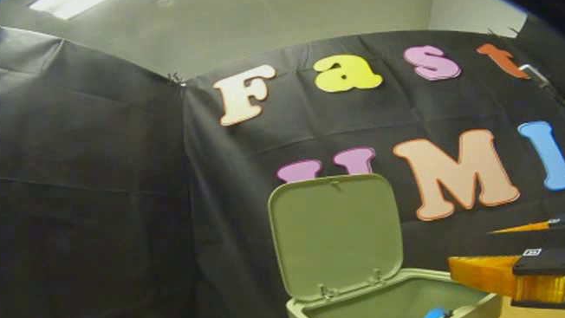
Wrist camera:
The z-distance from the camera to the spot at pixel [347, 212] is 35.2 cm.
Comparing how far the spot at pixel [198, 159] and the spot at pixel [457, 200] are from the camera, the farther is the spot at pixel [198, 159].
The straight-line distance between the spot at pixel [262, 268] and the spot at pixel [457, 200] is 68.9 cm.
The camera's distance to the spot at pixel [247, 303] comes out to 79.6 cm.
